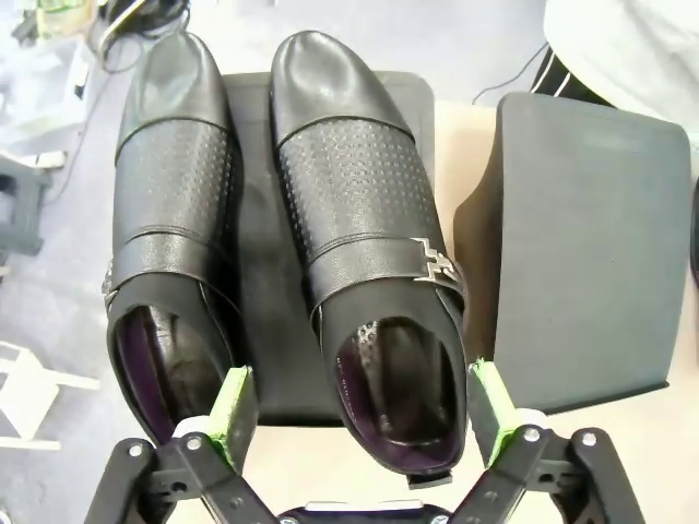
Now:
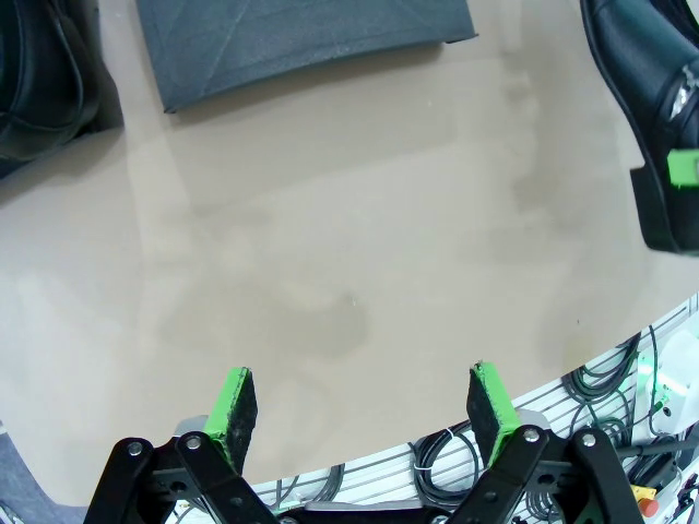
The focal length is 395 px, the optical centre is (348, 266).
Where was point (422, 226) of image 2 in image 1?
hidden
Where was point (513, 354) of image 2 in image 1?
out of view
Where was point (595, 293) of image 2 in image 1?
out of view
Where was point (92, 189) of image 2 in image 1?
hidden
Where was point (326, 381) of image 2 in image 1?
out of view
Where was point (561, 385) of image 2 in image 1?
out of view
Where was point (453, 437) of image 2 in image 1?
out of view
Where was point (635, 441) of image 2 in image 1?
out of view
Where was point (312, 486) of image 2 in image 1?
out of view
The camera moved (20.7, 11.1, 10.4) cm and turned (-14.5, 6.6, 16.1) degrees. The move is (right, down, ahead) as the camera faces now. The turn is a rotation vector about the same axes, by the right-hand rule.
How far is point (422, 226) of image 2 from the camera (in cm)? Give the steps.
Match in image 1: hidden, so can't triangulate
Estimated depth ≈ 30.6 cm
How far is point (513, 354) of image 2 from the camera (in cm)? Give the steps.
Match in image 1: out of view, so can't triangulate
Estimated depth ≈ 33.5 cm
